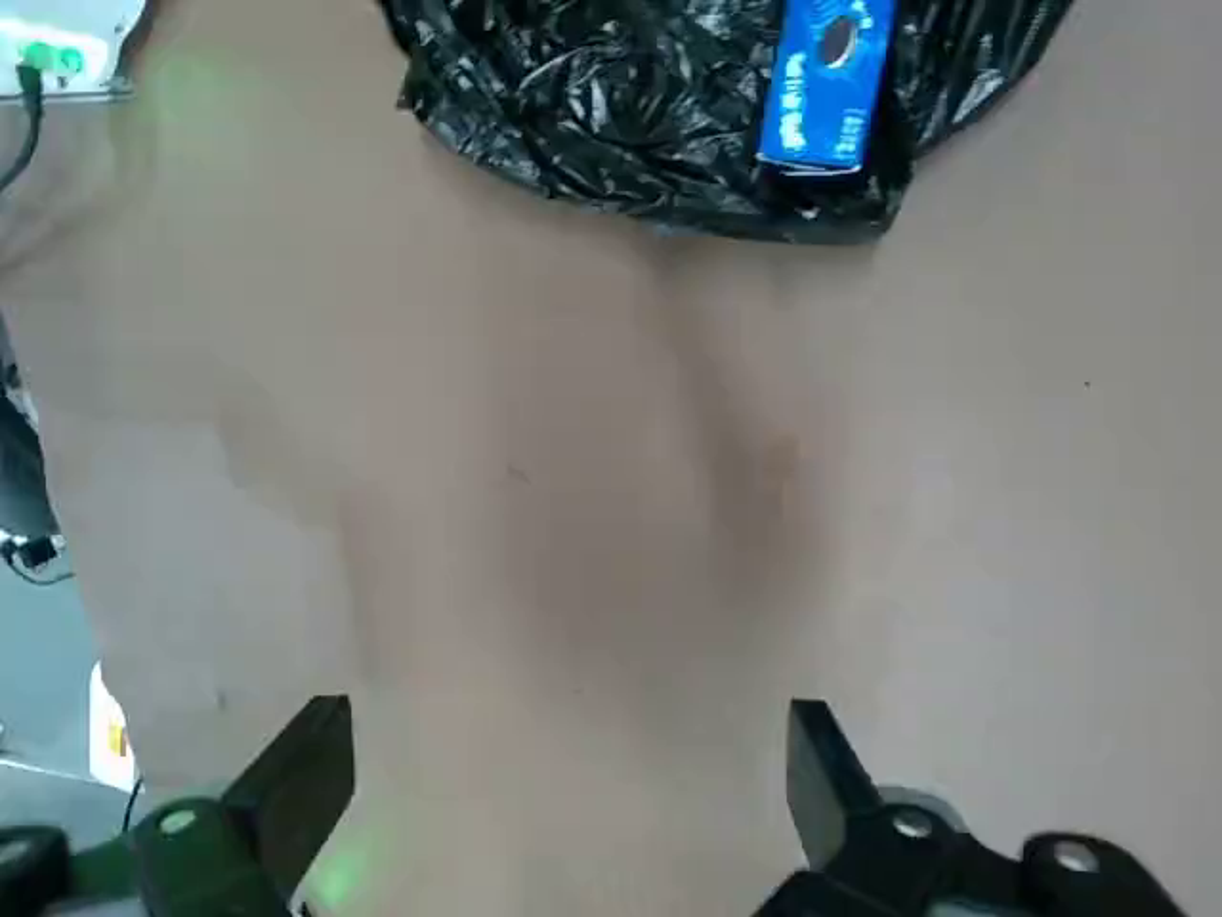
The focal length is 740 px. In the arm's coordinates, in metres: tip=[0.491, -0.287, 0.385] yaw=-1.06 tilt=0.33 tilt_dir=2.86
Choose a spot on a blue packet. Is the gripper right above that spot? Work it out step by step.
Blue packet: at (833, 39)
Where the gripper would land: (744, 352)
Gap right in the picture ≈ 0.043 m
Gap up in the picture ≈ 0.177 m
Picture right, in the arm's axes = (cos(yaw), sin(yaw)) = (cos(-1.06), sin(-1.06)) = (0.489, -0.872)
Picture up, in the arm's axes = (-sin(yaw), cos(yaw)) = (0.872, 0.489)
Move = gap right × picture right + gap up × picture up = 0.043 × (0.489, -0.872) + 0.177 × (0.872, 0.489) = (0.175, 0.049) m
Target = tip + move = (0.491, -0.287) + (0.175, 0.049) = (0.666, -0.238) m
Length of the move = √(0.175² + 0.049²) = 0.182 m
Lined up (within 0.02 m)? 0.182 ≥ 0.02, so no
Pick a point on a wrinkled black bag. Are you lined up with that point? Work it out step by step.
Wrinkled black bag: at (621, 106)
Where the gripper would land: (744, 352)
Gap right in the picture ≈ -0.083 m
Gap up in the picture ≈ 0.154 m
Picture right, in the arm's axes = (cos(yaw), sin(yaw)) = (cos(-1.06), sin(-1.06)) = (0.489, -0.872)
Picture up, in the arm's axes = (-sin(yaw), cos(yaw)) = (0.872, 0.489)
Move = gap right × picture right + gap up × picture up = -0.083 × (0.489, -0.872) + 0.154 × (0.872, 0.489) = (0.094, 0.148) m
Target = tip + move = (0.491, -0.287) + (0.094, 0.148) = (0.585, -0.139) m
Length of the move = √(0.094² + 0.148²) = 0.175 m
Lined up (within 0.02 m)? 0.175 ≥ 0.02, so no
